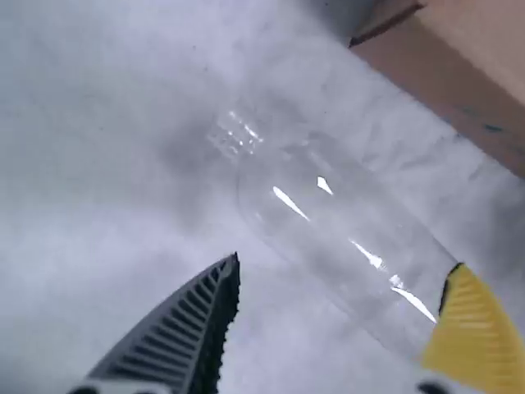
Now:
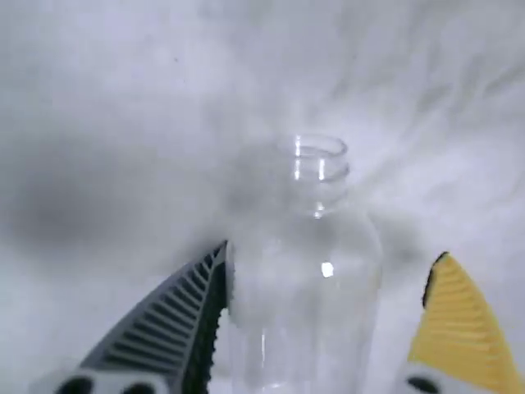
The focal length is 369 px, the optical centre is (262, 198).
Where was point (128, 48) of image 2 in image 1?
[170, 43]
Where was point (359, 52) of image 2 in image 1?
[328, 112]
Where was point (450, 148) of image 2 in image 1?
[368, 202]
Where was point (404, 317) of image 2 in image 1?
[299, 331]
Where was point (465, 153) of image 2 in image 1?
[377, 210]
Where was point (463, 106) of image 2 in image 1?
[383, 175]
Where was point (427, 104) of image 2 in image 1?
[361, 165]
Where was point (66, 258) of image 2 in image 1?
[37, 184]
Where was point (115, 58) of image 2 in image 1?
[157, 45]
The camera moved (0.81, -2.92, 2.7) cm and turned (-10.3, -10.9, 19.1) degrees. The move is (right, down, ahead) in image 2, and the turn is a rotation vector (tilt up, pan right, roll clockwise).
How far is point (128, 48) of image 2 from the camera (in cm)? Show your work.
Match in image 1: (170, 43)
Lens distortion: small
Without the rotation = (170, 43) rotated by (10.3, 10.9, -19.1) degrees = (178, -2)
Parallax in x = 178 - 128 = 50 px
Pixels from centre = 178 - 262 = -84 px
Depth = (focal length · move right - pixels from centre · move ahead) / parallax = (369 · 0.81 - (-84) · 2.7) / 50 = (298.89 - (-226.8)) / 50 = 525.69 / 50 = 10.5 cm
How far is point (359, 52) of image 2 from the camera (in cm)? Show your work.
Match in image 1: (328, 112)
Lens distortion: small
Without the rotation = (328, 112) rotated by (10.3, 10.9, -19.1) degrees = (362, 1)
Parallax in y = 1 - 52 = -51 px
Pixels from centre = 1 - 198 = -197 px
Depth = (focal length · move down - pixels from centre · move ahead) / parallax = (369 · (-2.92) - (-197) · 2.7) / (-51) = (-1077.48 - (-531.9)) / (-51) = -545.58 / (-51) = 10.7 cm
